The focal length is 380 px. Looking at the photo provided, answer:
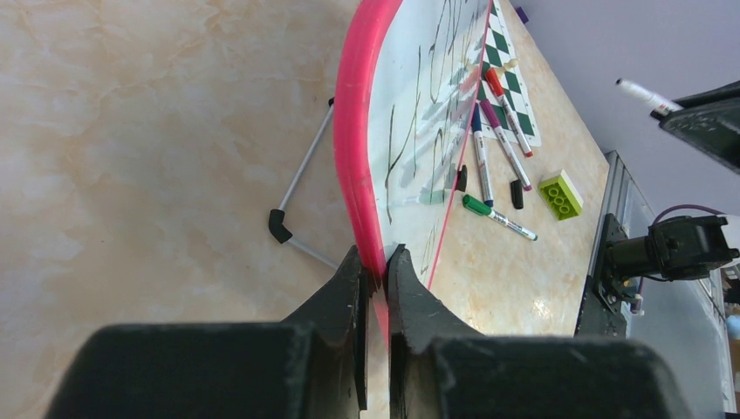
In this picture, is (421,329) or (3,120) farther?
(3,120)

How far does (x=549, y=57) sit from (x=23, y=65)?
2.750 ft

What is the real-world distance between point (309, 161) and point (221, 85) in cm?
8.8

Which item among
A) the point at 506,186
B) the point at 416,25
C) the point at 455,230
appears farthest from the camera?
the point at 506,186

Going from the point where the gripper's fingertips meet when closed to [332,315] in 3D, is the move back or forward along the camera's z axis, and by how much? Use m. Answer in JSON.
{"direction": "back", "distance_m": 0.066}

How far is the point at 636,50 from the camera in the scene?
704 mm

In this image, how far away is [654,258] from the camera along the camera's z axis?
56.7 cm

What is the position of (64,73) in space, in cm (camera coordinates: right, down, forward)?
(-19.1, -8.3, 22.7)

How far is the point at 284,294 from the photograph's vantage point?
0.272m

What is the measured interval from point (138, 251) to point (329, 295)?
0.182 m

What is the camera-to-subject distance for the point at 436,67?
150 mm

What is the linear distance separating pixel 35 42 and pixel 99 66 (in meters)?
0.031

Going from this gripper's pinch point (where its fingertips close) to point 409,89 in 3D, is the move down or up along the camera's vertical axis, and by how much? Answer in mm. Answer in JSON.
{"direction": "up", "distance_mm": 56}

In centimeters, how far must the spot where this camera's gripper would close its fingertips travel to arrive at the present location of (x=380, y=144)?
6.2

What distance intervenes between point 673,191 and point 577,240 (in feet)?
1.384

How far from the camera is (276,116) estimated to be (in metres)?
0.311

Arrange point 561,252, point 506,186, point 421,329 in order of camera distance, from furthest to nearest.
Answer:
point 561,252
point 506,186
point 421,329

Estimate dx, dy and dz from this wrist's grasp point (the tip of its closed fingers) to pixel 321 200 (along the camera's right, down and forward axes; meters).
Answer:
(-0.045, -0.027, 0.164)

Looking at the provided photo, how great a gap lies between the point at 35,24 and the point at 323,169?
0.667 feet

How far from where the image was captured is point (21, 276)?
0.623 ft

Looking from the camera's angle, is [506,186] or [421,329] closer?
[421,329]

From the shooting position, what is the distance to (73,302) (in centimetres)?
19.9

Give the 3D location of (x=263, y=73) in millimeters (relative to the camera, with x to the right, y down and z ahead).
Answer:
(-94, -114, 316)

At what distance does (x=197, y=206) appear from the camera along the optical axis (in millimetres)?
252

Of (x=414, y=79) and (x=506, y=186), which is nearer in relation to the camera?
(x=414, y=79)

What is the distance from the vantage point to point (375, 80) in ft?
0.281

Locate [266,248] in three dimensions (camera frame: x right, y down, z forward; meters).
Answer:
(-0.080, 0.028, 0.273)
